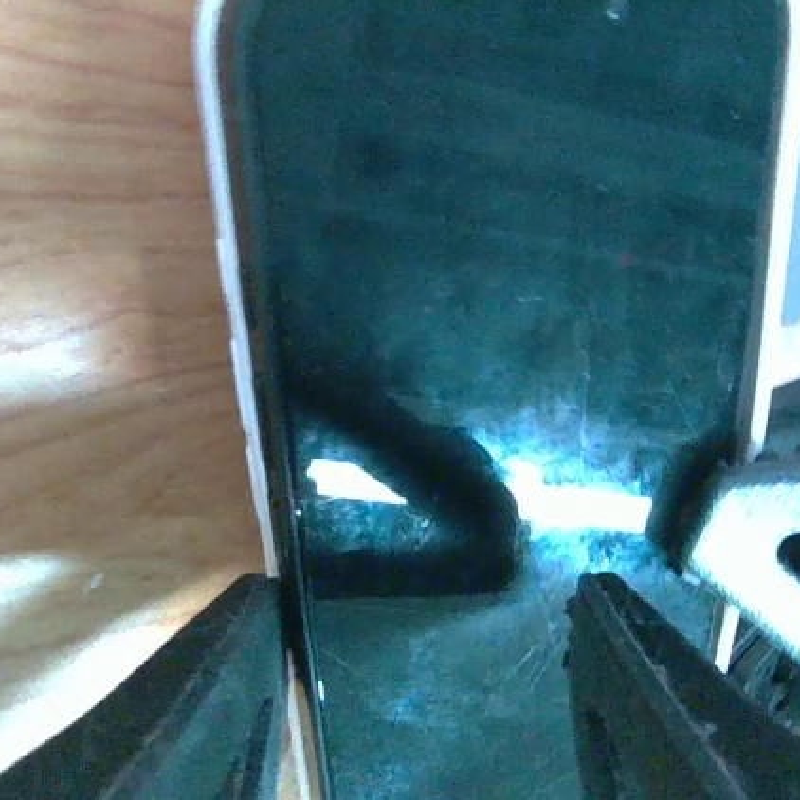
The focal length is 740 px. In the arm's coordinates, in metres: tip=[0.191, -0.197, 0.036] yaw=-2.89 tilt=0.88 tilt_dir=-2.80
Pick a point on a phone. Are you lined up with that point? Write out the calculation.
Phone: pixel (503, 122)
Going straight down, the gripper lands at: (401, 603)
Error right in the picture: about 0.015 m
Error up in the picture: about 0.060 m
Picture right, in the arm's axes = (cos(yaw), sin(yaw)) = (cos(-2.89), sin(-2.89)) = (-0.969, -0.249)
Picture up, in the arm's axes = (-sin(yaw), cos(yaw)) = (0.249, -0.969)
Move = error right * picture right + error up * picture up = 0.015 * (-0.969, -0.249) + 0.060 * (0.249, -0.969) = (0.000, -0.062) m
Goal = tip + move = (0.191, -0.197) + (0.000, -0.062) = (0.191, -0.259) m
Length of the move = sqrt(0.000^2 + (-0.062)^2) = 0.062 m
Lined up (within 0.02 m)? 0.062 >= 0.02, so no
